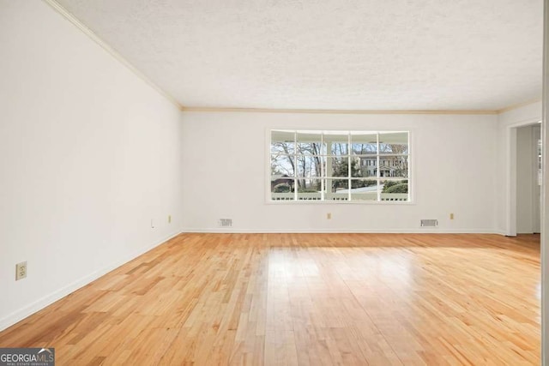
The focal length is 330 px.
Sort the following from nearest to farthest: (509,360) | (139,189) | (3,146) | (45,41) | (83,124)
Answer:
(509,360), (3,146), (45,41), (83,124), (139,189)

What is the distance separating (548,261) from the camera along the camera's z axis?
1.32m

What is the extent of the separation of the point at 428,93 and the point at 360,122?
1.56 metres

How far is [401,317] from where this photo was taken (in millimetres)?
2404

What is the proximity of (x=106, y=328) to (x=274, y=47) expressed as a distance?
3.04 m

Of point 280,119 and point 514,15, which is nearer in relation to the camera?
point 514,15

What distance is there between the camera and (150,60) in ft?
13.2

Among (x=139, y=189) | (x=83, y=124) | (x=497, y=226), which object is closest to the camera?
(x=83, y=124)

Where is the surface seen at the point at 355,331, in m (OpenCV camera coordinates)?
(0.54, 0.98, 2.17)

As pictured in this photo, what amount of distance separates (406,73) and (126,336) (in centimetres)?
431

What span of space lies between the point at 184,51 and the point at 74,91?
49.8 inches

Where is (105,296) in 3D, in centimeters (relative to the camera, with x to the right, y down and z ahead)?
(-147, 99, 285)

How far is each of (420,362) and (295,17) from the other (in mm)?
2794

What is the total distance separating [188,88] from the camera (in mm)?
5211

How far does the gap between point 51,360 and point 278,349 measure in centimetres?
124

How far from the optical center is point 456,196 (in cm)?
668

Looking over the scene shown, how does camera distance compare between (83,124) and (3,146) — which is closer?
(3,146)

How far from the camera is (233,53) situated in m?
3.76

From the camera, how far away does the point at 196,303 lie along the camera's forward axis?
269cm

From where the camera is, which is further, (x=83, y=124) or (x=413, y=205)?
(x=413, y=205)

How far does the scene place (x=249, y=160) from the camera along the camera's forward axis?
6605 mm

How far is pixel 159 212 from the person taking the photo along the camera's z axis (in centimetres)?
535

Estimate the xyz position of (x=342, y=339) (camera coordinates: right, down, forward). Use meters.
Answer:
(0.43, 0.98, 2.06)
